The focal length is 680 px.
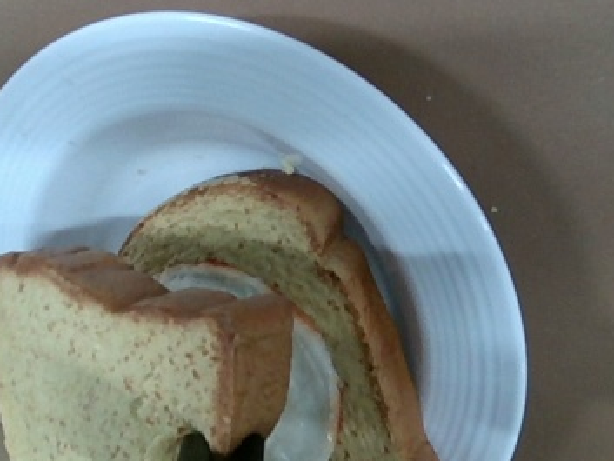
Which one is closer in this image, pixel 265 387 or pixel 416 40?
pixel 265 387

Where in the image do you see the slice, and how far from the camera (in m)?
[126, 406], 0.165 m

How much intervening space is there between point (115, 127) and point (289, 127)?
65 millimetres

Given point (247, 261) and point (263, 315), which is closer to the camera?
point (263, 315)

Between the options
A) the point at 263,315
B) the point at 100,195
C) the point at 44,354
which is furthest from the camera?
the point at 100,195

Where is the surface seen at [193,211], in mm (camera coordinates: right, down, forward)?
(-38, -6, 225)

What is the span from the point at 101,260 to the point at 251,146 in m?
0.062

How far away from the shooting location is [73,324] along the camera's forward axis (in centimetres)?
17.4

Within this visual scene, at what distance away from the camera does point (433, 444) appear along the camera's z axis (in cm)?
21.8

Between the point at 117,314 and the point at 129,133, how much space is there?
0.085 meters

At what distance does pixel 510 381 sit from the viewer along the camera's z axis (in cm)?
20.1

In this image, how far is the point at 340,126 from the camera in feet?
0.633

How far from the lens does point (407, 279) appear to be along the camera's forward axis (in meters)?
0.205

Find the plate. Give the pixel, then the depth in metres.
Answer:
(143, 119), 0.221 metres

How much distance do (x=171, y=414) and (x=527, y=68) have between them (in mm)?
139

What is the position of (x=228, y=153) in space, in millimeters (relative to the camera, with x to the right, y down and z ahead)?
(-27, -26, 229)

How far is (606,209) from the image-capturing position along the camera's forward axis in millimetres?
206

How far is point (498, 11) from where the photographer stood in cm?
19.7

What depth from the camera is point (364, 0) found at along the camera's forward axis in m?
0.210
